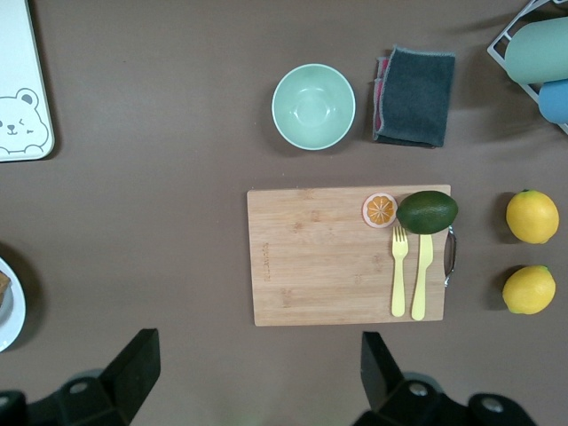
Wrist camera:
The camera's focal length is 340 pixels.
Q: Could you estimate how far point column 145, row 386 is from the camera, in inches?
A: approx. 5.4 in
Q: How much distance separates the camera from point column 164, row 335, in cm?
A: approx. 61.8 cm
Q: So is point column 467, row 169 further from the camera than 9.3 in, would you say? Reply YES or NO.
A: YES
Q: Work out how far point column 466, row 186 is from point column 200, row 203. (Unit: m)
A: approx. 0.440 m
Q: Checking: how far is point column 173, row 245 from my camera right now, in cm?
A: approx. 58.7 cm
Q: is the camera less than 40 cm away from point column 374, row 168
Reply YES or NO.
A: NO
